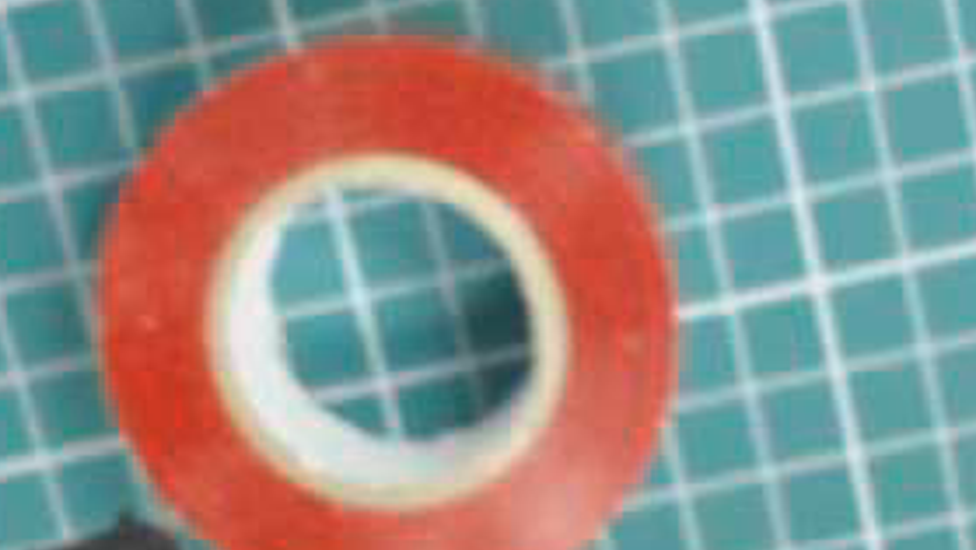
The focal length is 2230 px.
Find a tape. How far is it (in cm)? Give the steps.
Position in the image: (348, 516)
Edges: (103, 324), (673, 324)
Size in the image = 673 − 103 = 570 px
Physical size ≈ 6.4 cm
Distance = focal length × physical size / size in the image = 2230 × 6.4 / 570 = 25.0 cm
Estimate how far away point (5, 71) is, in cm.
25.7
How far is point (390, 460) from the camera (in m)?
0.26
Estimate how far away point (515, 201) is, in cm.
24.5
